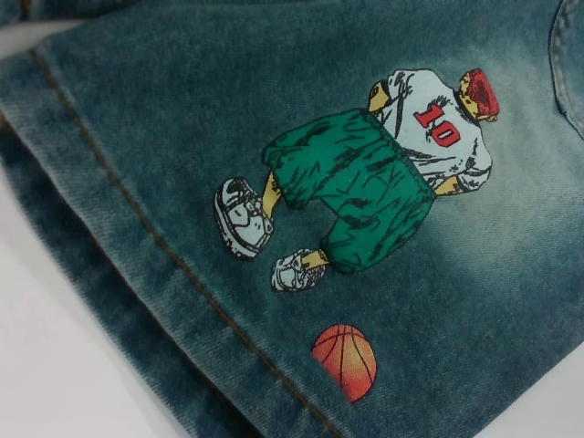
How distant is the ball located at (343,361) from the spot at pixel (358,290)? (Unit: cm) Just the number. 2.7
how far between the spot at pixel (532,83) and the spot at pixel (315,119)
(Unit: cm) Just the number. 13.4
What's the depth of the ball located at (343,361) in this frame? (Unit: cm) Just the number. 19.9
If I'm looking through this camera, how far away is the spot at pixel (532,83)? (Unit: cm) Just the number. 28.0
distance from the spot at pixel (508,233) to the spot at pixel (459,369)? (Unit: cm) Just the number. 6.9
